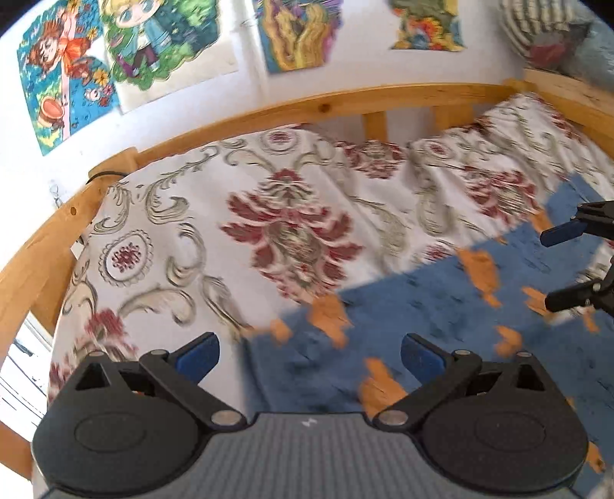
A string stretched from the wooden bed rail near <345, 103> to the floral bedsheet near <291, 238> would measure 350 mm.
distance from the spot at pixel <369, 70> to the spot at pixel <335, 216> is roughly 416 mm
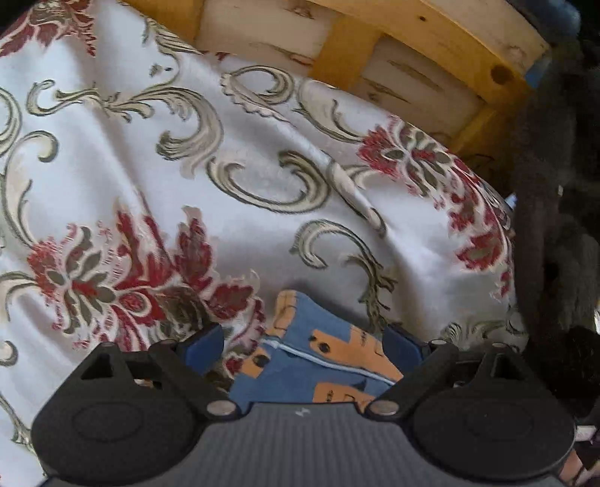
A string stretched from the white cloth near <233, 124> to the spot at pixel <537, 283> would measure 262 mm.
distance from the spot at pixel <297, 252> to the spot at pixel <242, 121> is roughly 88 mm
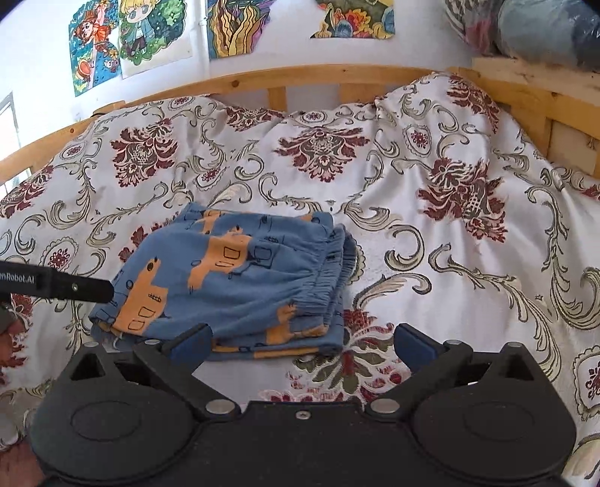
A string stretched from the spot at pixel <285, 300> to the bedspread near <449, 261> would measure 145 mm.
distance from the spot at pixel <423, 71> to the spot at pixel <211, 317> is roughly 749 mm
